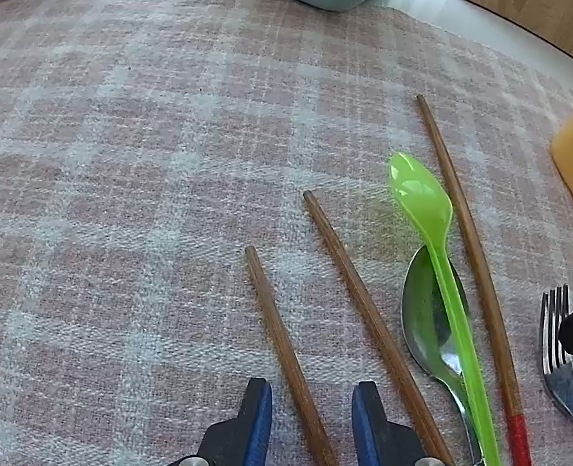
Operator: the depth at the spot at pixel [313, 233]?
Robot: ~15.7 cm
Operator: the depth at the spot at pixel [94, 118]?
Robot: ~16.8 cm
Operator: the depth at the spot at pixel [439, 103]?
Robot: ~21.9 cm
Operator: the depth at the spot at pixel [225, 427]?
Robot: ~9.3 cm
